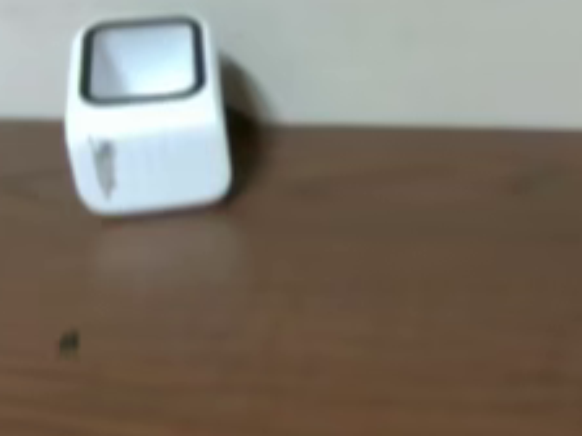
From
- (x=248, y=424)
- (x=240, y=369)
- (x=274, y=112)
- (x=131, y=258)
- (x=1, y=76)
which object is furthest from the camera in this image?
(x=1, y=76)

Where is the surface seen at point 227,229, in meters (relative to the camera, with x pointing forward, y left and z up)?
(0.505, 0.033, -0.007)

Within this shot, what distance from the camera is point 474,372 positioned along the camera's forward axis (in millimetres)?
363

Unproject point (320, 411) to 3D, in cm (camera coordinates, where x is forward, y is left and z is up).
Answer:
(35.7, -1.3, -8.1)

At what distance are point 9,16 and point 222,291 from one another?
1.035ft

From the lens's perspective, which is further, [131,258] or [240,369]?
[131,258]

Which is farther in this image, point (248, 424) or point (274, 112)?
point (274, 112)

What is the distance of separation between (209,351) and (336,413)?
7.7 centimetres

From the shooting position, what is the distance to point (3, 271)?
19.41 inches

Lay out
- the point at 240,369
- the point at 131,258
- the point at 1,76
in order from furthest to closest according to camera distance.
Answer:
1. the point at 1,76
2. the point at 131,258
3. the point at 240,369

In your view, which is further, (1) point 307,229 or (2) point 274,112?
(2) point 274,112

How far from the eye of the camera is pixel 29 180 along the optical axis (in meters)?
0.591

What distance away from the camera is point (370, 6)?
576 mm

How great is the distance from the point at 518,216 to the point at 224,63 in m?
0.254

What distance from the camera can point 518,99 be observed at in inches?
22.77

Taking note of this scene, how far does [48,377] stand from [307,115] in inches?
11.49

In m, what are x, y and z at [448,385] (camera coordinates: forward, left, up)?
(0.357, -0.068, -0.072)

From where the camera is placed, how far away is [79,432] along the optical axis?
1.208ft

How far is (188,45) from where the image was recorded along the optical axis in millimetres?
552

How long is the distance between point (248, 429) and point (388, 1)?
1.076 feet

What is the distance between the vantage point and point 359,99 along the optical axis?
0.612 metres

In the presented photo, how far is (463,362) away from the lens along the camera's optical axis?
0.369 metres

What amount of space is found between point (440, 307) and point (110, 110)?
0.225 meters
